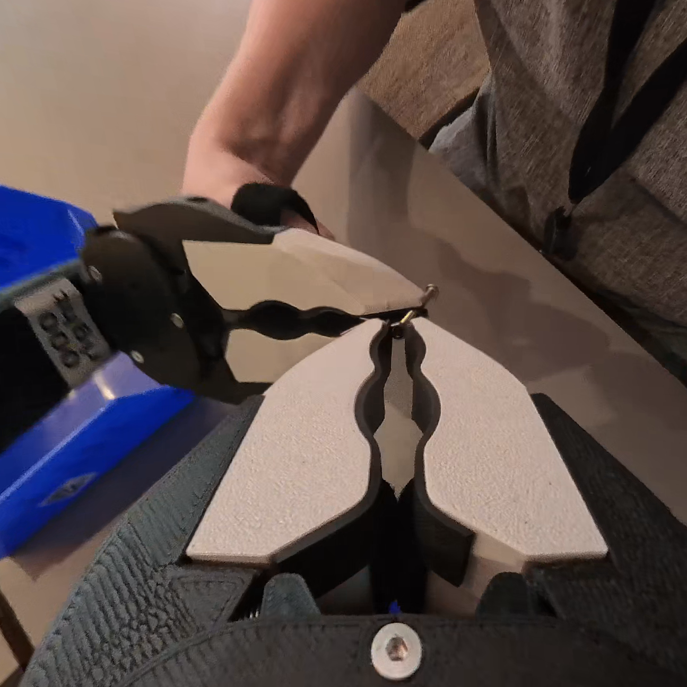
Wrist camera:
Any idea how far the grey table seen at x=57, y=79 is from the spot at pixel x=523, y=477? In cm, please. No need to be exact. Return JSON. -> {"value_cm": 62}
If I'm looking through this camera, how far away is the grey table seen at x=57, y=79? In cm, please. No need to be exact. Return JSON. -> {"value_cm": 51}
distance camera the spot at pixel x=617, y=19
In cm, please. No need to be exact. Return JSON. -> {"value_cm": 18}
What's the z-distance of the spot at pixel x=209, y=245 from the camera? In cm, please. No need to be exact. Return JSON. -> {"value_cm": 17}
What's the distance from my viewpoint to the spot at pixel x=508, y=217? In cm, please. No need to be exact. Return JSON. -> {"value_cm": 39}
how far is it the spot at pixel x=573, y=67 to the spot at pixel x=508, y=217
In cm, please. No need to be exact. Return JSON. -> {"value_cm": 18}
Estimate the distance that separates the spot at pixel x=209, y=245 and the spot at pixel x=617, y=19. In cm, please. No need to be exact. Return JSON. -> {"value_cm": 20}
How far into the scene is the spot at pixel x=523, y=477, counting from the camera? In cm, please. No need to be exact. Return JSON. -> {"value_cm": 7}
